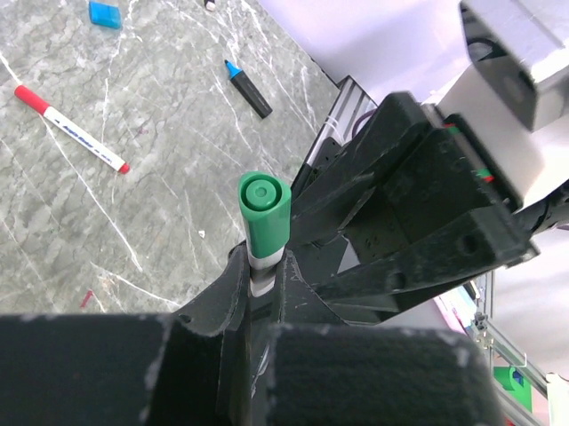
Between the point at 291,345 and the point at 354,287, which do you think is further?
the point at 354,287

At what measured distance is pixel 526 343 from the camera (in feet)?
4.35

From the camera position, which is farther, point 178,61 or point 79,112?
point 178,61

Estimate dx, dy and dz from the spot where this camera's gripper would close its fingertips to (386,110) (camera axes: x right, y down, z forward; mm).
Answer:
(52, -64, 5)

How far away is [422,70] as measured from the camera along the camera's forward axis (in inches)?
25.57

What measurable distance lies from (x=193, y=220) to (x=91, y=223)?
0.353 feet

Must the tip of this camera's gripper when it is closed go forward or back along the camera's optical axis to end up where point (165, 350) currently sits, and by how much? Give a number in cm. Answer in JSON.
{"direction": "back", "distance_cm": 11.6}

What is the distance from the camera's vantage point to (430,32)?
59.6cm

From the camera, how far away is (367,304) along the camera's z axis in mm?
178

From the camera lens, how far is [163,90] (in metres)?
0.44

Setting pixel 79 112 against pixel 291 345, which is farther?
pixel 79 112

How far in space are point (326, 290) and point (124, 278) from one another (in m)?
0.26

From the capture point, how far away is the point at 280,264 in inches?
4.81

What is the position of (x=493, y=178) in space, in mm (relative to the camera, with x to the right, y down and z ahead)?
(86, -15, 140)

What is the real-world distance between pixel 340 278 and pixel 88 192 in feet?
0.97

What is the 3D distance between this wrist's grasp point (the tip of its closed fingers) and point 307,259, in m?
0.35

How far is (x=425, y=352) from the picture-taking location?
33mm

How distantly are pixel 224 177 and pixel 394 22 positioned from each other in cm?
42.5

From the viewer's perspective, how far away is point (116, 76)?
15.95 inches

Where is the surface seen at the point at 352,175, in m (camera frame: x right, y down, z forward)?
(0.033, -0.019, 0.167)

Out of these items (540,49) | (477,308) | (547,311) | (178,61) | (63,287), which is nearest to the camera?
(540,49)

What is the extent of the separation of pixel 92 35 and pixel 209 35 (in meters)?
0.17

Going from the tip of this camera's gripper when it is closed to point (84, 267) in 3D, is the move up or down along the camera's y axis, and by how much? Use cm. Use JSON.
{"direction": "down", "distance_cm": 3.2}

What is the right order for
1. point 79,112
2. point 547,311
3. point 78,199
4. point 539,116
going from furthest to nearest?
point 547,311 → point 79,112 → point 78,199 → point 539,116

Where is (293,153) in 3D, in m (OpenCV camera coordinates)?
(0.016, -0.096, 0.546)

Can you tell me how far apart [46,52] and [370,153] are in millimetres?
383

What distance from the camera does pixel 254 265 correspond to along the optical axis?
0.403ft
